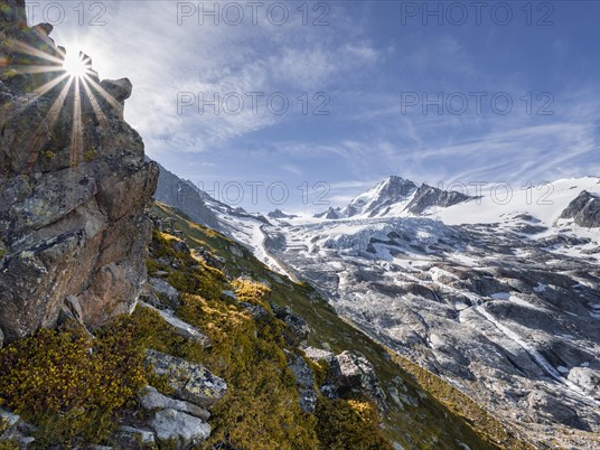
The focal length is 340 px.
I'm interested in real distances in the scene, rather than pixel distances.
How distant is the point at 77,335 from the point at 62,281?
1722 mm

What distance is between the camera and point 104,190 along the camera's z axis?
1328 cm

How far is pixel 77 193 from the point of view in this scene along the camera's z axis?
12831 mm

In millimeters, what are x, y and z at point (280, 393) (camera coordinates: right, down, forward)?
(-865, 7201, 14294)

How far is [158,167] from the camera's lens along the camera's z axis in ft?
50.7

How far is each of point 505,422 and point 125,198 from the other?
237ft

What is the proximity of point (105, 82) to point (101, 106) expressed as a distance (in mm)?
2097

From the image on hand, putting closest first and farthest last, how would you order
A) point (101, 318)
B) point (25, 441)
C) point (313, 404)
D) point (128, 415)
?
point (25, 441) < point (128, 415) < point (101, 318) < point (313, 404)

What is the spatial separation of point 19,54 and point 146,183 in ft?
36.0

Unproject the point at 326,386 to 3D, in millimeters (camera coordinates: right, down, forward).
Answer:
(1317, 8329, 17318)

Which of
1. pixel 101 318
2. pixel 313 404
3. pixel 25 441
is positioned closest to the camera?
pixel 25 441

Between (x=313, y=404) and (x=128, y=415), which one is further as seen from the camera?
(x=313, y=404)

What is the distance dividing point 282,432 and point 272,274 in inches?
2520

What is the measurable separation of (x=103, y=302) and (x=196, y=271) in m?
9.18

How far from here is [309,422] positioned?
14.5 meters

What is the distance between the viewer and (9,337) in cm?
867

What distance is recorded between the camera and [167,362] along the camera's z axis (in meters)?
11.3

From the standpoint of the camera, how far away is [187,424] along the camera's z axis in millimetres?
10042

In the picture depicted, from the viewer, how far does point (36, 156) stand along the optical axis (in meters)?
13.3

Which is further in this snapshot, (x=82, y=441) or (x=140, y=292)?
(x=140, y=292)

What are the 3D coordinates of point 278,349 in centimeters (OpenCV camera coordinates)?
(-110, 610, 1634)

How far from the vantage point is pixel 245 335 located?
50.9 ft

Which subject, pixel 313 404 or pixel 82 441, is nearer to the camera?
pixel 82 441
